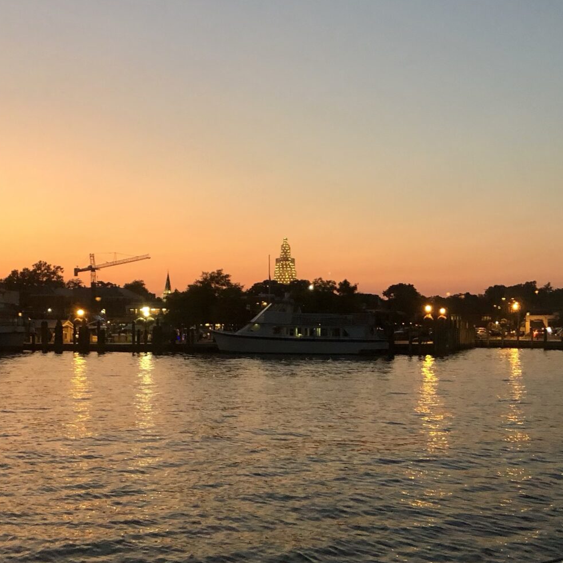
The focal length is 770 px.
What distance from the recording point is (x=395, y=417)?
3269cm

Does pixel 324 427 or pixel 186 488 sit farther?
pixel 324 427

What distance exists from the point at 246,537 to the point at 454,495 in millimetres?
5788

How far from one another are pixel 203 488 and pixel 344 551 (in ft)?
19.1

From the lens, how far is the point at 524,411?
3451 cm

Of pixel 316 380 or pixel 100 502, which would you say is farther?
pixel 316 380

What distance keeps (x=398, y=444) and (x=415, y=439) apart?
1176 mm

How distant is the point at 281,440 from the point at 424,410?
10.7m

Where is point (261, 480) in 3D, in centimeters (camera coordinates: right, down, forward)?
(-53, 525, 2017)

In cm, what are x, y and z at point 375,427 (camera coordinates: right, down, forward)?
(365, 568, 2983)

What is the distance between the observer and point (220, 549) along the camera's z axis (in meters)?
14.7

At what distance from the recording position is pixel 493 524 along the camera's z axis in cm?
1598

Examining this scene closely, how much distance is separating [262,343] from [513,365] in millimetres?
24803

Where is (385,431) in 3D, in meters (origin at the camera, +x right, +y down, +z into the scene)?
(3.90, 5.61, 28.70)

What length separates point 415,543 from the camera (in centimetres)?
1481

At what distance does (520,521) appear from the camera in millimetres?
16152

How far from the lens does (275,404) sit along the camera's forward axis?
37.4 metres

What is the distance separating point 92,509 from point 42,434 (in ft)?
36.3

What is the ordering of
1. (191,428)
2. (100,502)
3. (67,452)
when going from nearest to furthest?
(100,502)
(67,452)
(191,428)

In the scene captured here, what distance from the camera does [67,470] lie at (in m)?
21.2

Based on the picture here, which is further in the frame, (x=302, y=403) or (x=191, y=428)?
(x=302, y=403)

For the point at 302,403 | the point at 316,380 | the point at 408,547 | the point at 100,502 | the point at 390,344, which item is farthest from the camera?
the point at 390,344

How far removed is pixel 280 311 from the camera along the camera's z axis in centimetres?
7895
